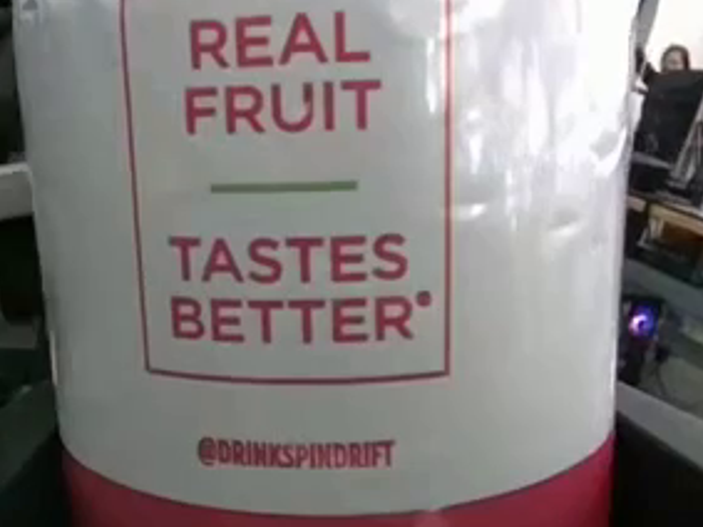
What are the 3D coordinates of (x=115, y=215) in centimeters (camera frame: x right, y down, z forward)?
(-2.0, -0.4, 6.7)

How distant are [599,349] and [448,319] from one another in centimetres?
2.0

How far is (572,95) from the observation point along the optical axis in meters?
0.071

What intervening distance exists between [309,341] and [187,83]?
2.3cm

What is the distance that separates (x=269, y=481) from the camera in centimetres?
6.8

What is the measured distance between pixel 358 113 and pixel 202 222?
1.5cm

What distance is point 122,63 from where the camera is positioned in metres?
0.063

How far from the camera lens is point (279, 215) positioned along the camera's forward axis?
0.210 ft

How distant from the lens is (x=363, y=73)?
6.2cm

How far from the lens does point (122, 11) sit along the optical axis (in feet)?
0.205

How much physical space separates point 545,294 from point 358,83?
25 millimetres

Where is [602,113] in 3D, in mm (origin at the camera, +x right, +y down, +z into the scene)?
(22, -13, 74)

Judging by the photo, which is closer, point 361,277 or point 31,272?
point 361,277

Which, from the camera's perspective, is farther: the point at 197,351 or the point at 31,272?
the point at 31,272

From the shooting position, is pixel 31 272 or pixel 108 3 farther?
pixel 31 272

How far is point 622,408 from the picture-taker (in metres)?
0.094

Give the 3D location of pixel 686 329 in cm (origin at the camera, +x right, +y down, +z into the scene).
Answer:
(138.8, 27.6, 353.0)

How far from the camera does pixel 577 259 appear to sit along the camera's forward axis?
0.074m

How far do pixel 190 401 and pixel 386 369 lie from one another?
0.017 m

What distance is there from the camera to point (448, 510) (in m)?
0.070
